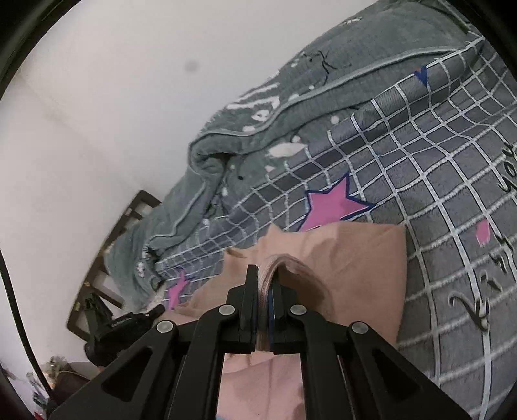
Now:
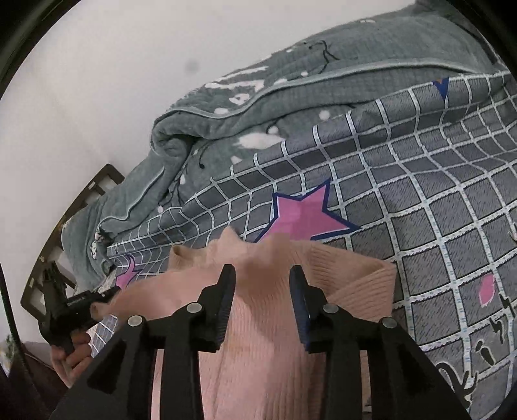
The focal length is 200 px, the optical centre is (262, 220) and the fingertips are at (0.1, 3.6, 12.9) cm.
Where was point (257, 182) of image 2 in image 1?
[290, 184]
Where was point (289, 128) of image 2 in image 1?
[308, 135]
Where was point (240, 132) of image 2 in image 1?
[268, 145]
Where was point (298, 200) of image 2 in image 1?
[326, 193]
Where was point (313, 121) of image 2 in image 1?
[327, 126]
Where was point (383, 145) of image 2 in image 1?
[386, 135]
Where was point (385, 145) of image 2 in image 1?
[387, 135]
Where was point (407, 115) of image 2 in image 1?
[399, 107]
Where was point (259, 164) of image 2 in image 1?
[290, 169]
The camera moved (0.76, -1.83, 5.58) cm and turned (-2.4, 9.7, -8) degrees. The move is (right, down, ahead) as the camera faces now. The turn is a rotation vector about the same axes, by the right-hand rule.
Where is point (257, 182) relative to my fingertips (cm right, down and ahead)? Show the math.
Match in image 1: (290, 184)
Lens distortion: small
With the camera's turn undone = (290, 184) rotated by (2.4, -9.7, 8) degrees = (261, 178)
Disparity in x = 261 - 257 = 4 px, too small to triangulate
Estimated depth ≈ 28.4 cm
Right of the camera = (x - centre x) * depth / focal length = (257 - 262) * 28.4 / 200 = -0.7 cm
Down from the camera = (y - centre y) * depth / focal length = (182 - 220) * 28.4 / 200 = -5.4 cm
From the fingertips = (right, down, depth) - fingertips = (-0.7, -5.4, 28.4) - (0.1, 3.6, 12.9) = (-0.8, -9.0, 15.5) cm
Between the fingers? no
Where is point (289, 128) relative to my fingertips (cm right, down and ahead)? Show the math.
Match in image 1: (308, 135)
Lens distortion: small
With the camera's turn undone = (308, 135) rotated by (2.4, -9.7, 8) degrees = (286, 132)
Disparity in y = 132 - 128 = 4 px, too small to triangulate
Estimated depth ≈ 24.4 cm
Right of the camera ≈ 3.5 cm
Down from the camera ≈ -12.3 cm
From the fingertips = (right, down, depth) - fingertips = (3.5, -12.3, 24.4) - (0.1, 3.6, 12.9) = (3.4, -15.9, 11.5) cm
Between the fingers? no
